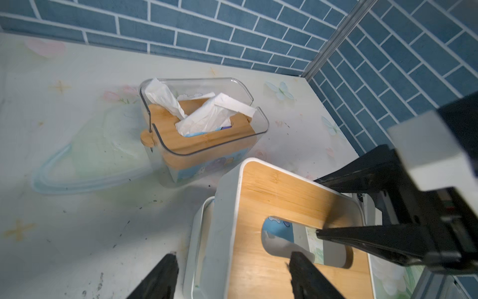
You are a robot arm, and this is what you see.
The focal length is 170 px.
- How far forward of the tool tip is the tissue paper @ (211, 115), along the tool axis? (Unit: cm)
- approx. 18.6 centimetres
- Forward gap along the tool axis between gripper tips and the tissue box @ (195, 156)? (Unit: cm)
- approx. 13.0 centimetres
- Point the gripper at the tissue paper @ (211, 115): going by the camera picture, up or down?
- up
